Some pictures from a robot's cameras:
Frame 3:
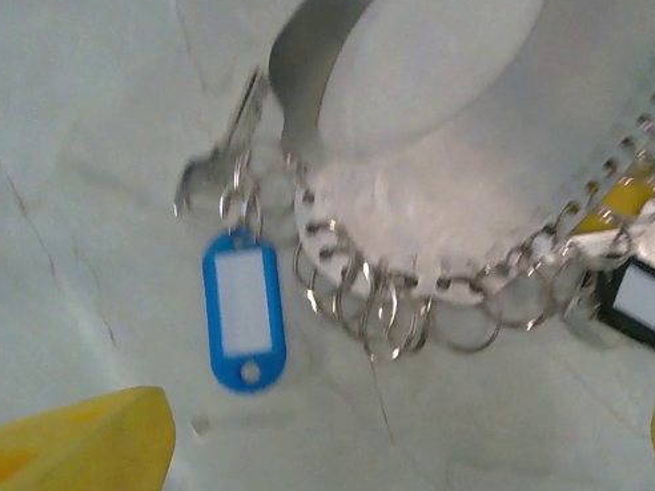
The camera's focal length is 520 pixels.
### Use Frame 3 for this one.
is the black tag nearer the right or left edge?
right

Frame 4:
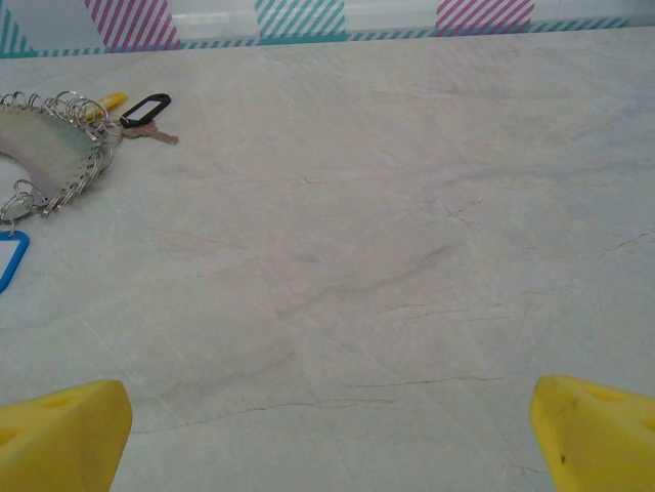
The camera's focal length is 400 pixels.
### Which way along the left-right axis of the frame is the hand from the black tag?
right

